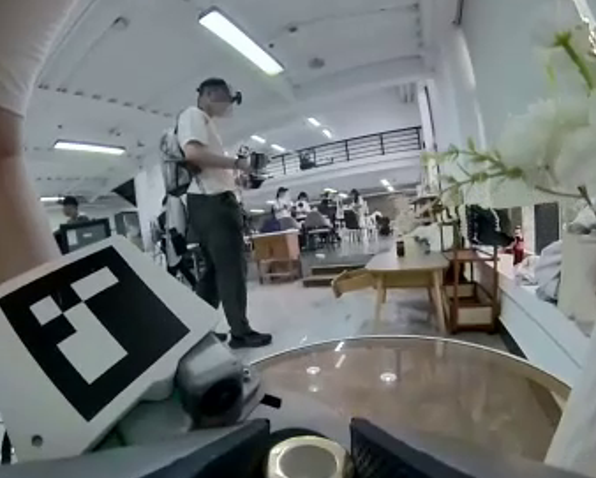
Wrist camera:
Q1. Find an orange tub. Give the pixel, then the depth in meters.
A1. Not in the image.

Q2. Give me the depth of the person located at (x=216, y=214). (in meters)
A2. 1.64

